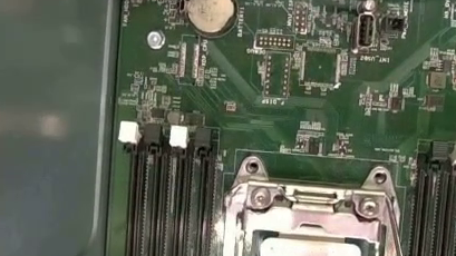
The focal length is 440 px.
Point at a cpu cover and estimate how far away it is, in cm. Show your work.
Position in the image: (308, 202)
Endpoints: (223, 237), (400, 242)
Span in the image = sqrt((400 - 223)^2 + (242 - 237)^2) = 177 px
True span: about 7.7 cm
Depth = focal length * true span / span in the image = 440 * 7.7 / 177 = 19.1 cm
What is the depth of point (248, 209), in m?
0.19
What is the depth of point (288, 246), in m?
0.19
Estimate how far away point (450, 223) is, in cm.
19.1
